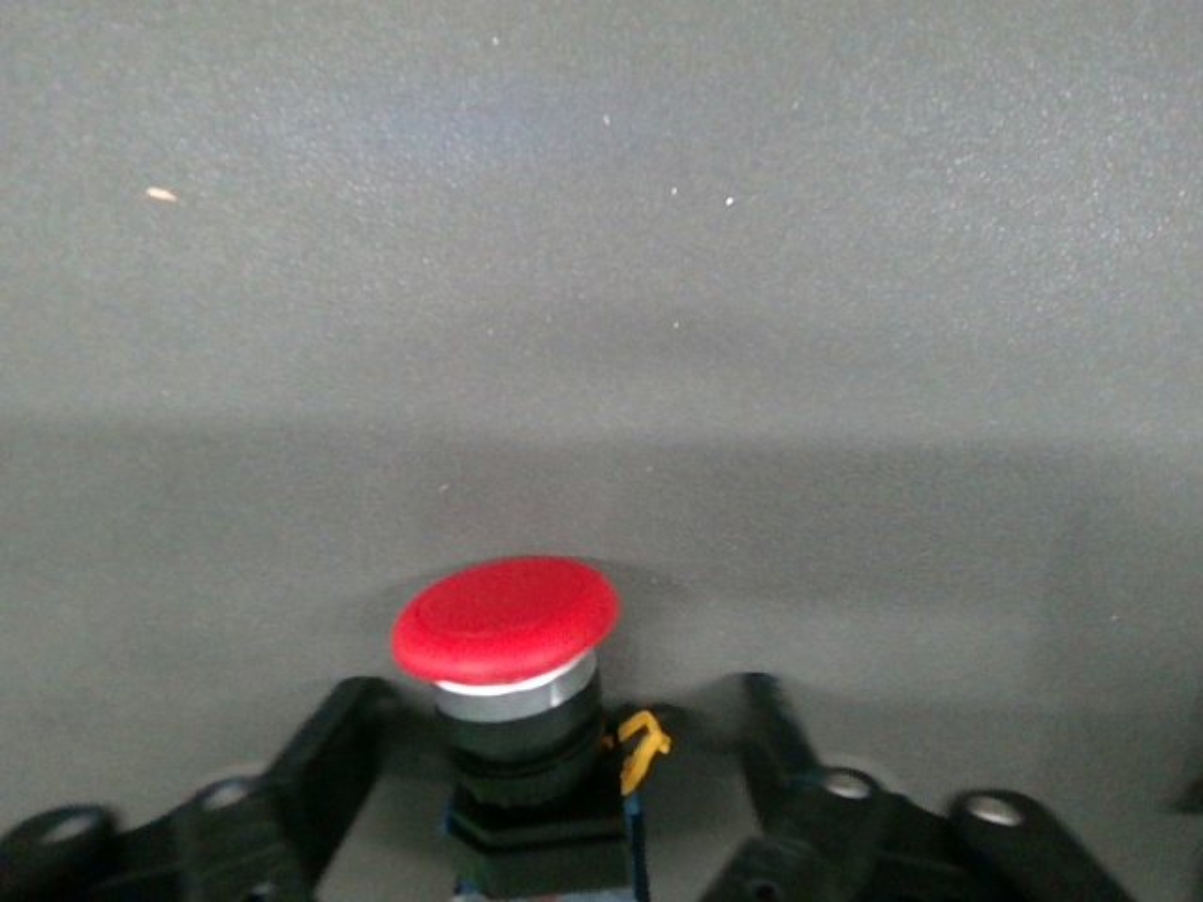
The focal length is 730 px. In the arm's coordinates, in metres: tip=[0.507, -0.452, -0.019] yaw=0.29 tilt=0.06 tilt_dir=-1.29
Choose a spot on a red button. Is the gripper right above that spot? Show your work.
Red button: at (504, 617)
Going straight down, the gripper lands at: (561, 734)
Error right in the picture ≈ -0.006 m
Error up in the picture ≈ 0.043 m
Picture right, in the arm's axes = (cos(yaw), sin(yaw)) = (cos(0.29), sin(0.29)) = (0.958, 0.286)
Picture up, in the arm's axes = (-sin(yaw), cos(yaw)) = (-0.286, 0.958)
Move = error right · picture right + error up · picture up = -0.006 · (0.958, 0.286) + 0.043 · (-0.286, 0.958) = (-0.018, 0.039) m
Goal = tip + move = (0.507, -0.452) + (-0.018, 0.039) = (0.489, -0.413) m
Distance to move = √((-0.018)² + 0.039²) = 0.043 m
Lined up (within 0.02 m)? 0.043 ≥ 0.02, so no
